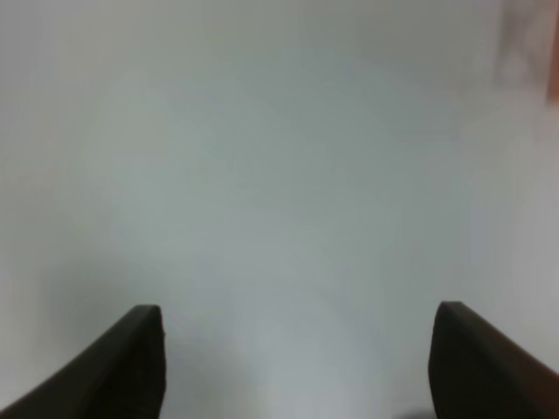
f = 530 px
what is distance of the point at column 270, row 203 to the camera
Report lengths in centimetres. ~31.9 centimetres
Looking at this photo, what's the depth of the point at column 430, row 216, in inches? ~13.0 inches
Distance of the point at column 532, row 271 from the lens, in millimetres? ~344 millimetres
